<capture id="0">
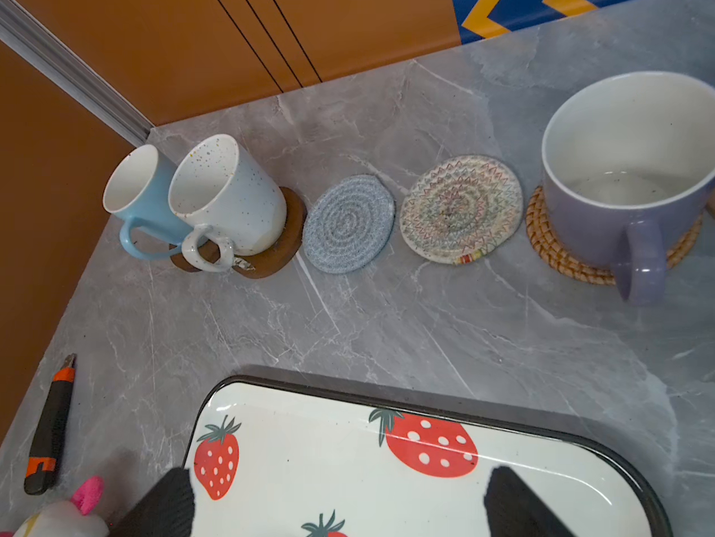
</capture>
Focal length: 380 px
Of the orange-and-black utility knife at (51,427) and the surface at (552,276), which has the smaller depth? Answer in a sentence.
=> In this photo, of the orange-and-black utility knife at (51,427) and the surface at (552,276), the one closer to the camera is the surface at (552,276).
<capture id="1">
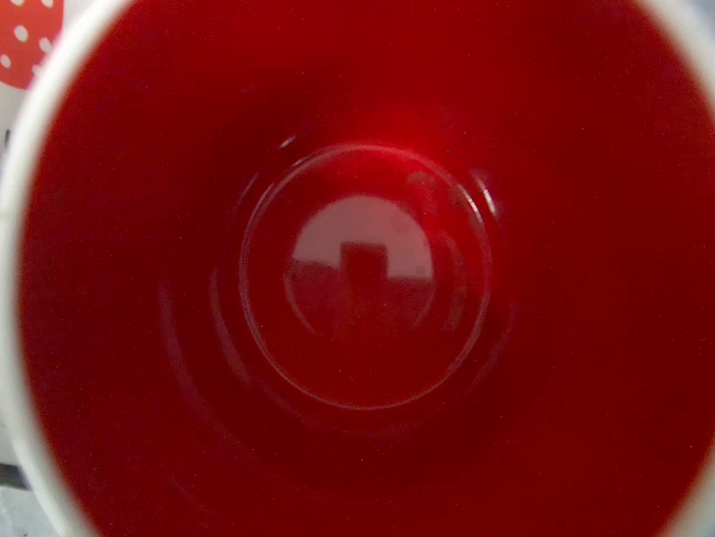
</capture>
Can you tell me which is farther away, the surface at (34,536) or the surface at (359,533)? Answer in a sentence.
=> Seen from the camera, of the surface at (34,536) and the surface at (359,533) the further one is the surface at (34,536).
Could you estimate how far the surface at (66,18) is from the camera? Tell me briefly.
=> The camera depth at the surface at (66,18) is 13.3 centimetres.
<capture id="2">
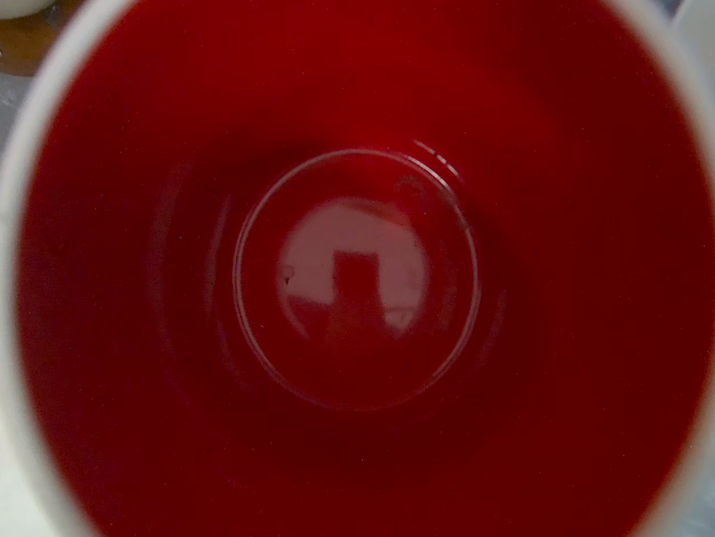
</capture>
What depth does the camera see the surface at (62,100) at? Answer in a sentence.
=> Measured from the camera, the surface at (62,100) is 4.2 centimetres away.
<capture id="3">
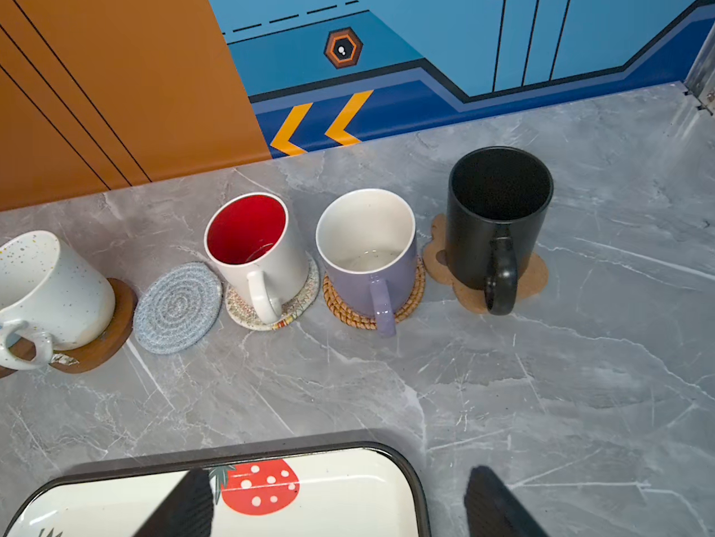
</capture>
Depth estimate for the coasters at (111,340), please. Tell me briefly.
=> The coasters at (111,340) are at a depth of 40.7 centimetres.
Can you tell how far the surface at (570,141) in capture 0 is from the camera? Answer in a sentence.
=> From where the picture was taken, the surface at (570,141) in capture 0 is about 25.5 centimetres away.
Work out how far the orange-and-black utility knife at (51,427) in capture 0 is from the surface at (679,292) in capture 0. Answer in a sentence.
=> The Euclidean distance from the orange-and-black utility knife at (51,427) in capture 0 to the surface at (679,292) in capture 0 measures 63.6 centimetres.
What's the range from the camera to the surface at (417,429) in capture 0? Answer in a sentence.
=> From where the picture was taken, the surface at (417,429) in capture 0 is about 28.0 centimetres away.
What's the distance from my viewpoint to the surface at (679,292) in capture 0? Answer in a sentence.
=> The estimated depth of the surface at (679,292) in capture 0 from the camera is 25.5 centimetres.
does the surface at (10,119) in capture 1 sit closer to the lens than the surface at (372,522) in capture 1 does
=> nope
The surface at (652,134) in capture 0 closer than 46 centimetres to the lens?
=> yep
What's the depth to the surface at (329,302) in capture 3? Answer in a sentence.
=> From the lens, the surface at (329,302) in capture 3 is about 39.7 centimetres away.
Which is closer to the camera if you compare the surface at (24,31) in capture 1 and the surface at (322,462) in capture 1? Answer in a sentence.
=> Of the surface at (24,31) in capture 1 and the surface at (322,462) in capture 1, nearest the camera position is the surface at (322,462) in capture 1.
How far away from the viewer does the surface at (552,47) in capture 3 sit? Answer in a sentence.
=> From the lens, the surface at (552,47) in capture 3 is about 47.9 centimetres away.
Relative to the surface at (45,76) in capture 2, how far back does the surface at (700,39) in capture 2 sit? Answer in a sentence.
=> The depth of the surface at (700,39) in capture 2 minus the depth of the surface at (45,76) in capture 2 comes out to 11.3 centimetres.
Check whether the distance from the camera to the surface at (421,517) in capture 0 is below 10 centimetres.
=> nope
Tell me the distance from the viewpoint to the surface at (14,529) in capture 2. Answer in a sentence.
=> Seen from the camera, the surface at (14,529) in capture 2 lies at a depth of 19.6 centimetres.
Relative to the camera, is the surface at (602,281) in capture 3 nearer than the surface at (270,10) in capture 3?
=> yep
